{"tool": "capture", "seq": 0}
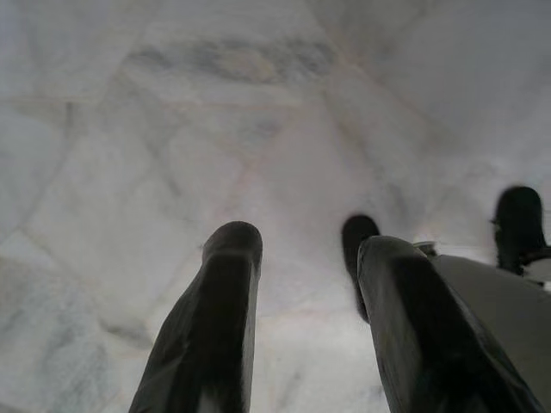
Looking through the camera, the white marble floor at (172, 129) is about 673 mm away.
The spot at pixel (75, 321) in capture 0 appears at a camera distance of 731 mm.
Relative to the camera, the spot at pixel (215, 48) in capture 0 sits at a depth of 656 mm.
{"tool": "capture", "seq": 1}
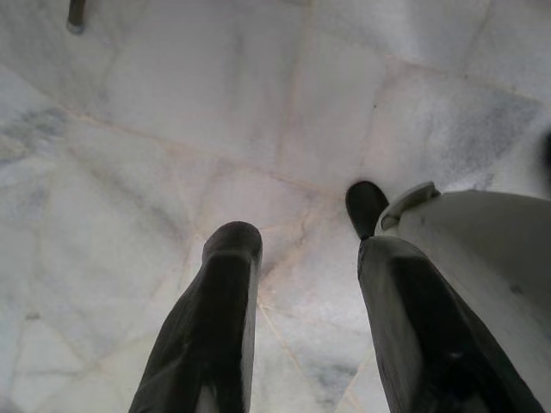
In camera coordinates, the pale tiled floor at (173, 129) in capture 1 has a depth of 666 mm.
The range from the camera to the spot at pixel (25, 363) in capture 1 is 775 mm.
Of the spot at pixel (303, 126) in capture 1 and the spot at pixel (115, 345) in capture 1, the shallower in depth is the spot at pixel (303, 126) in capture 1.
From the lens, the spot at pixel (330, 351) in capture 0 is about 668 mm away.
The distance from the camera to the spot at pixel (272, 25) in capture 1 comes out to 628 mm.
